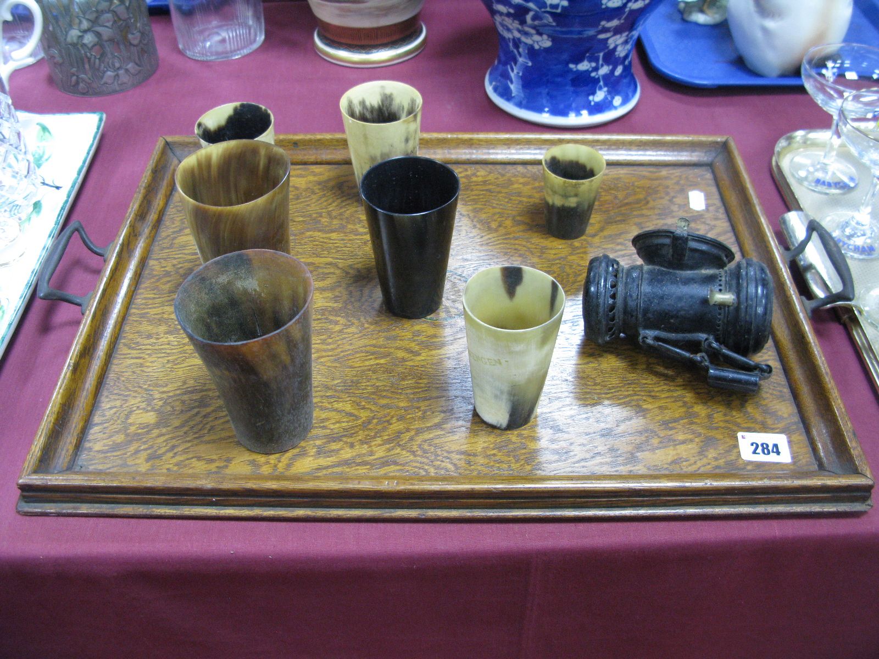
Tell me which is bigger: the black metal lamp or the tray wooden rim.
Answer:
the tray wooden rim
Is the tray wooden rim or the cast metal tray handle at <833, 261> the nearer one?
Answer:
the tray wooden rim
